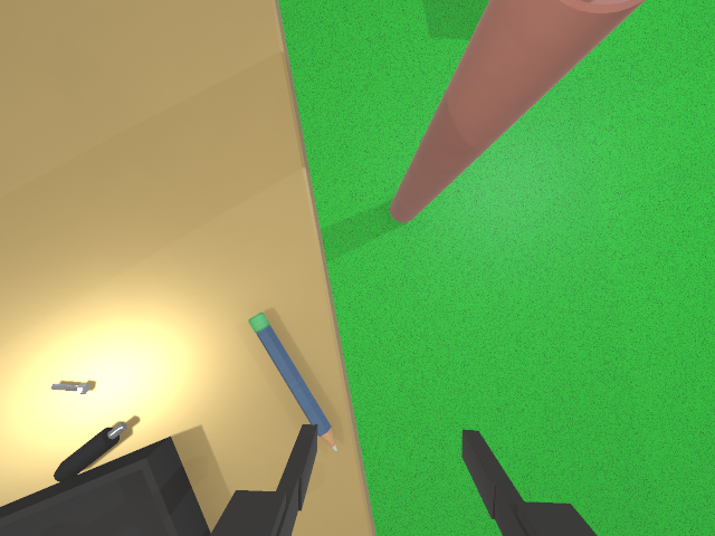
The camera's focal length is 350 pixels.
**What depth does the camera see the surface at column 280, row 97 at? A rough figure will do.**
23 cm.

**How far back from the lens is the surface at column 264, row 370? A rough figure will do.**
23 cm.

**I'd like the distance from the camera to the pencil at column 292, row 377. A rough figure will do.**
22 cm.

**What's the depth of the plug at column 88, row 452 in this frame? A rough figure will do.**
21 cm.

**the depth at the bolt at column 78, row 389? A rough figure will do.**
22 cm.

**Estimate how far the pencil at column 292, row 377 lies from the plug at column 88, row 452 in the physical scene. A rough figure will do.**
13 cm.

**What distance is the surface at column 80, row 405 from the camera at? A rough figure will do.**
23 cm.

